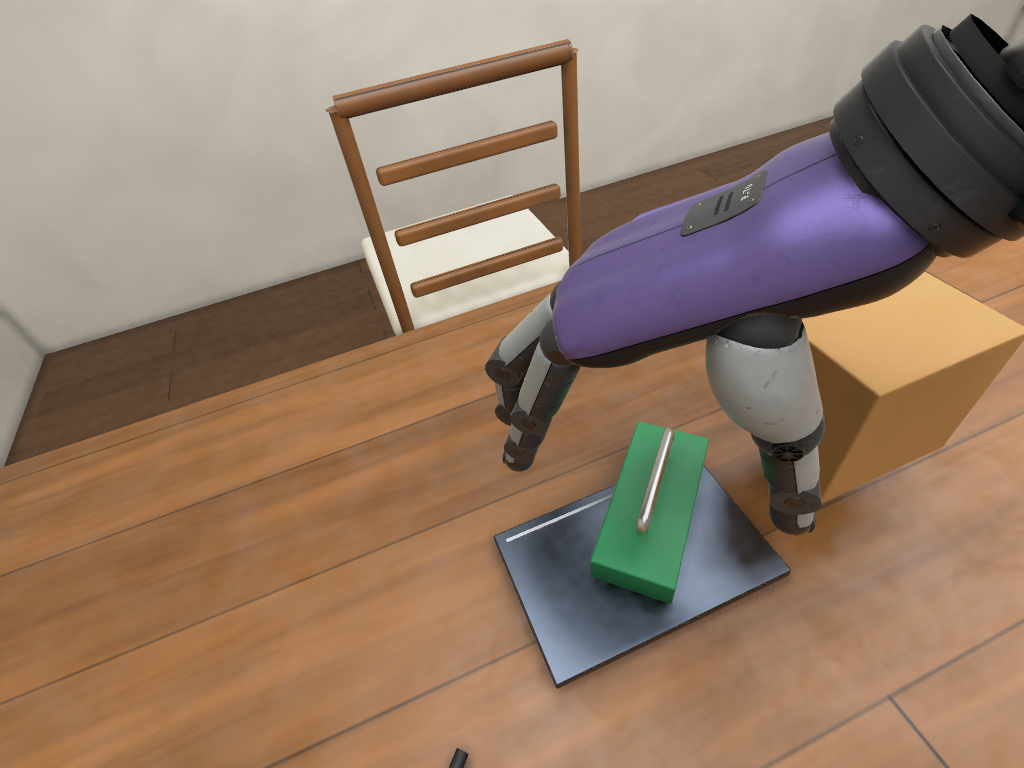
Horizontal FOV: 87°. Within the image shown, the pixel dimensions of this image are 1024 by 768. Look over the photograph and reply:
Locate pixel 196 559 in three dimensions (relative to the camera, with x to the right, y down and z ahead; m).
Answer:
(-0.314, 0.175, 0.533)

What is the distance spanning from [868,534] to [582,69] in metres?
2.186

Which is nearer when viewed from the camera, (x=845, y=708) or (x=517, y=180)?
(x=845, y=708)

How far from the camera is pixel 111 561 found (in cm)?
54.2

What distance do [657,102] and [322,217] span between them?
5.036 ft

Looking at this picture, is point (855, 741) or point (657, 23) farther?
point (657, 23)

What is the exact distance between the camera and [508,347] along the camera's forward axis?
37.6cm

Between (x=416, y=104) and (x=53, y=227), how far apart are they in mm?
1325

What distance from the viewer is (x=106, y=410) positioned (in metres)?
1.819

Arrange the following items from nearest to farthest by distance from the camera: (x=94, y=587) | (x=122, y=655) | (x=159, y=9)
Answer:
(x=122, y=655)
(x=94, y=587)
(x=159, y=9)

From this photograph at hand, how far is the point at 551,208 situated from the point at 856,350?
221.9cm

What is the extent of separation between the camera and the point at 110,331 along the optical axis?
212.2cm

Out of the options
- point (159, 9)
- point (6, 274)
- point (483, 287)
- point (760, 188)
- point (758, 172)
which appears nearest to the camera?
point (760, 188)

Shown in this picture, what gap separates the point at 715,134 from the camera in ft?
8.505

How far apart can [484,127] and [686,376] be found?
6.118 feet

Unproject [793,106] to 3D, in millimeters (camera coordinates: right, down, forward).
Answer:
(1398, -1378, 2658)

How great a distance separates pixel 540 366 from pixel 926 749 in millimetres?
376

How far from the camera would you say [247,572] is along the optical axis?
517mm

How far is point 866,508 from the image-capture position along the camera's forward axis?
1.614 feet

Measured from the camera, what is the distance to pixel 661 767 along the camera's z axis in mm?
376

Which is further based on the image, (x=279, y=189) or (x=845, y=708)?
(x=279, y=189)

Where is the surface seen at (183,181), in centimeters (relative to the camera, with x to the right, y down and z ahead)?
(-115.7, -71.3, 188.5)

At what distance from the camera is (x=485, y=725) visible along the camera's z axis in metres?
0.406
